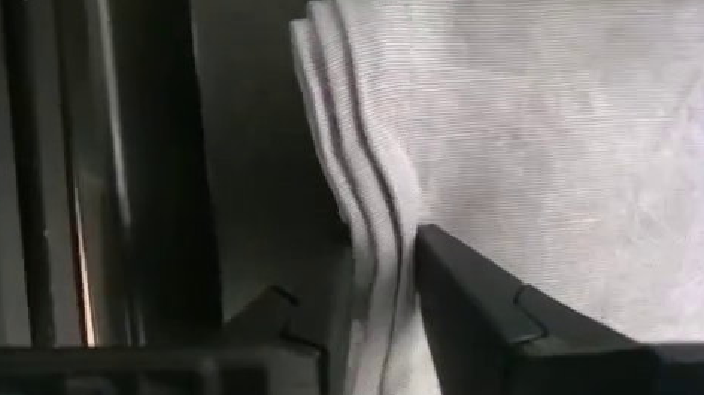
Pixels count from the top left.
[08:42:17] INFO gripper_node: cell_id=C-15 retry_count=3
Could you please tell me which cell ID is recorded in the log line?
Cell ID C-15

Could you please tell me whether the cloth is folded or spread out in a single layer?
The cloth is folded into several layers.

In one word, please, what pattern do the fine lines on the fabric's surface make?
Ribbed

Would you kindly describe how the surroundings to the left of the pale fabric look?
The area to the left is dark, with some shiny vertical edges.

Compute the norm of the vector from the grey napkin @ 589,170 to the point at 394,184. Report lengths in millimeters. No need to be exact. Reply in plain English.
Around 48 millimeters.

